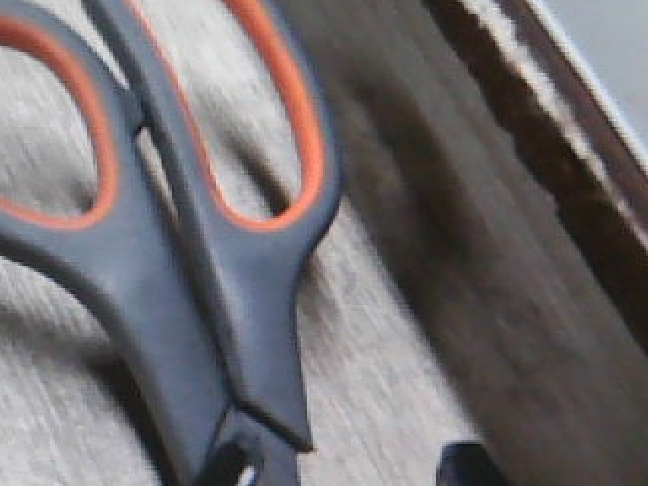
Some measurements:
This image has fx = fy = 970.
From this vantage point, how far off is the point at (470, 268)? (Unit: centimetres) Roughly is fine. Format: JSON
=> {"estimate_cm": 24}
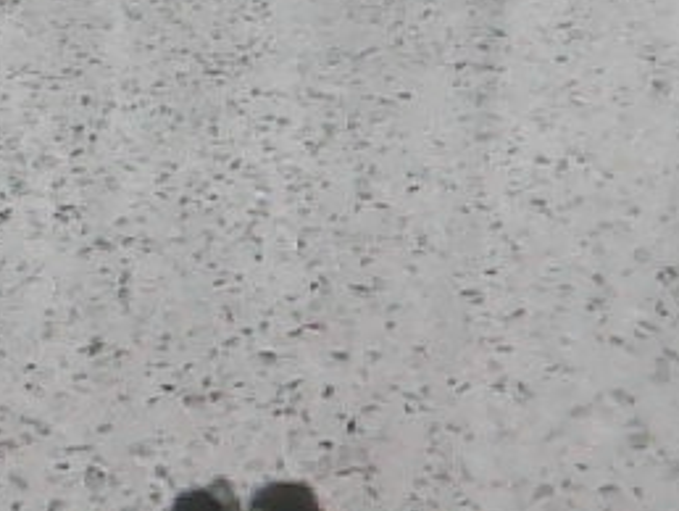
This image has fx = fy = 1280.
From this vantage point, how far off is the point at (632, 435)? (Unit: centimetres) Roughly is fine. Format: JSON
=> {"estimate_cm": 18}
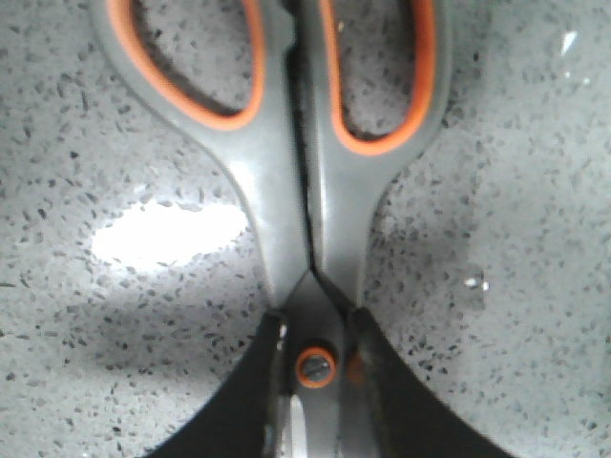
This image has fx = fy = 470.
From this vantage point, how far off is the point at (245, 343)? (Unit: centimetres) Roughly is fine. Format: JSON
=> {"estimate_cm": 12}
